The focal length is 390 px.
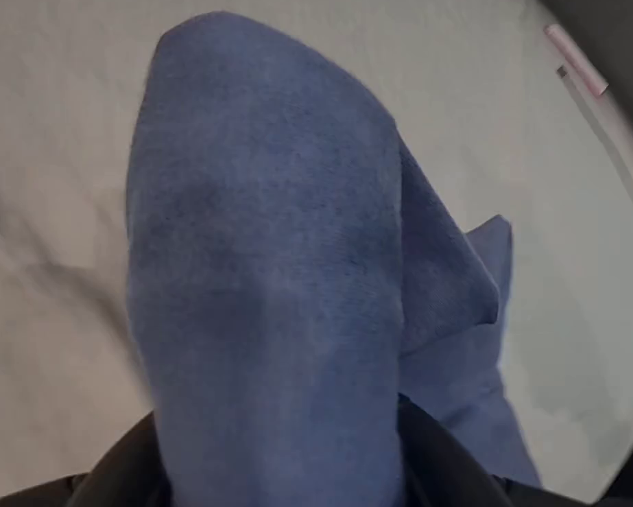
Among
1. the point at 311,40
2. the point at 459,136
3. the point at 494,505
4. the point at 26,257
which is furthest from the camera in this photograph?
the point at 459,136

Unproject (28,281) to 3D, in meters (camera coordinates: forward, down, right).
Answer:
(0.138, 0.015, -0.123)

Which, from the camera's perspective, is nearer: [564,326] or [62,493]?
[62,493]

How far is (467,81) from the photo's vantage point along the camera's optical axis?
0.371 metres

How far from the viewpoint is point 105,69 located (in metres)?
0.189

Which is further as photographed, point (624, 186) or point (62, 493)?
point (624, 186)

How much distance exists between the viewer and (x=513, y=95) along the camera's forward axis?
1.366ft

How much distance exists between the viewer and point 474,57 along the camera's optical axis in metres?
0.409

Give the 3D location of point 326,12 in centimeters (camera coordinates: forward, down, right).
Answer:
(30.7, -21.6, 1.2)

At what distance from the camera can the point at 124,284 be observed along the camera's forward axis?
0.520 ft

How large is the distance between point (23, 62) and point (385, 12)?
13.63 inches

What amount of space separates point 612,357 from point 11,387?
0.468m

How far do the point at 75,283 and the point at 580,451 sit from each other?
376mm

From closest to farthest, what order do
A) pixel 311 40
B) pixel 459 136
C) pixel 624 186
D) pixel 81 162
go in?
pixel 81 162
pixel 311 40
pixel 459 136
pixel 624 186

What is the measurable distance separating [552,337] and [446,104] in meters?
0.225

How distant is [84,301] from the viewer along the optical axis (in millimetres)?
148

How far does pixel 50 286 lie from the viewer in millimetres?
142

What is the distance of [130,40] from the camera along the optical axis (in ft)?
0.669

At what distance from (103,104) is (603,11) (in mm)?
1211

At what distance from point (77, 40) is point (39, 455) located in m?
0.229

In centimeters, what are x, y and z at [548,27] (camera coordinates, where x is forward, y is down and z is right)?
(72.8, -52.6, 57.6)

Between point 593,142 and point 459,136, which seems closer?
point 459,136

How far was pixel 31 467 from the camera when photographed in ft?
0.370
